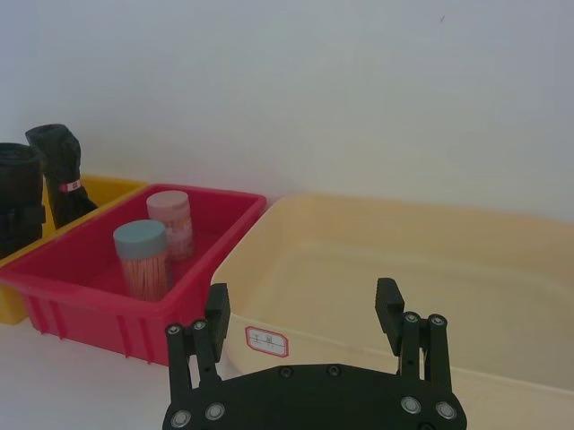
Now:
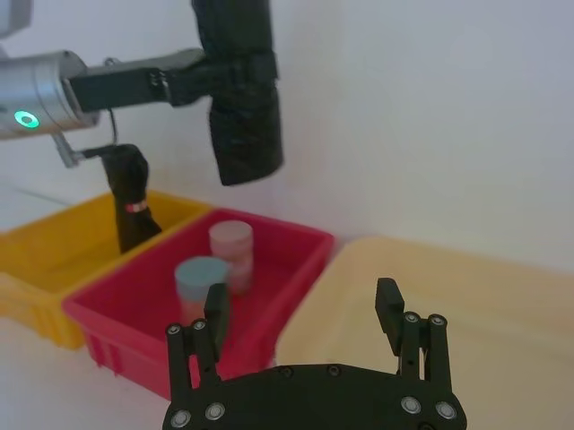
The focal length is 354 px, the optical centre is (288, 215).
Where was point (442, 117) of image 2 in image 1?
[347, 78]
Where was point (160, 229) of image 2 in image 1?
[95, 206]
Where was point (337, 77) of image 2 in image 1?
[253, 47]
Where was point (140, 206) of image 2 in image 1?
[74, 185]
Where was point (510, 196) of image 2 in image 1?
[409, 144]
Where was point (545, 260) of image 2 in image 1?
[443, 196]
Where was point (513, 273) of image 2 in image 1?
[419, 211]
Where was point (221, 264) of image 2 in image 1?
[160, 225]
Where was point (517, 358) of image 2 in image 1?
[427, 281]
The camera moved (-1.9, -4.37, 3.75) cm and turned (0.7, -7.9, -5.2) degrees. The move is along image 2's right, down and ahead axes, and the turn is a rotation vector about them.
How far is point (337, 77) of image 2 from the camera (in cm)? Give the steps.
In image 1: (253, 47)
Lens distortion: small
With the camera's turn undone = (253, 47) rotated by (-0.7, 7.9, 5.2) degrees = (317, 52)
Parallax in y = 52 - 77 = -25 px
Pixels from centre = 52 - 215 = -163 px
Depth = (focal length * move down - pixels from centre * move ahead) / parallax = (354 * (-4.37) - (-163) * 3.75) / (-25) = (-1546.98 - (-611.25)) / (-25) = -935.73 / (-25) = 37.4 cm
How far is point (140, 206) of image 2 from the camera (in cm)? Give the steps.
In image 1: (74, 185)
Lens distortion: small
With the camera's turn undone = (74, 185) rotated by (-0.7, 7.9, 5.2) degrees = (139, 175)
Parallax in y = 175 - 206 = -31 px
Pixels from centre = 175 - 215 = -40 px
Depth = (focal length * move down - pixels from centre * move ahead) / parallax = (354 * (-4.37) - (-40) * 3.75) / (-31) = (-1546.98 - (-150)) / (-31) = -1396.98 / (-31) = 45.1 cm
